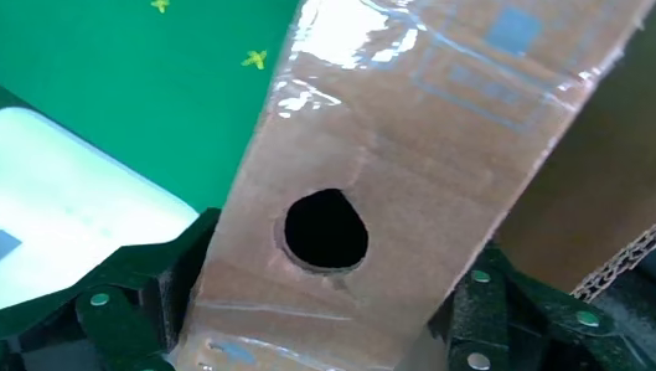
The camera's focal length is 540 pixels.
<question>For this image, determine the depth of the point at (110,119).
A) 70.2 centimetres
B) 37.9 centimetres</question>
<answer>B) 37.9 centimetres</answer>
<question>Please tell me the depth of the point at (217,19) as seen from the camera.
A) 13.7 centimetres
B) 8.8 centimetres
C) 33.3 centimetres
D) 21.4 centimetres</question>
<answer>C) 33.3 centimetres</answer>
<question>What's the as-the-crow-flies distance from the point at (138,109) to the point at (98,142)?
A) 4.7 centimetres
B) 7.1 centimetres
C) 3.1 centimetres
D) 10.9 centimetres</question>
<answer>A) 4.7 centimetres</answer>
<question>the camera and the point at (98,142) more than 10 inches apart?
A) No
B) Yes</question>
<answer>B) Yes</answer>
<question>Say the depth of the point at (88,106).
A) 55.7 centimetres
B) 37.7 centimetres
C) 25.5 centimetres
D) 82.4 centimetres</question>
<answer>B) 37.7 centimetres</answer>
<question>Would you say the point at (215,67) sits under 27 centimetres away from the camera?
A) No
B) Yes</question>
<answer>A) No</answer>
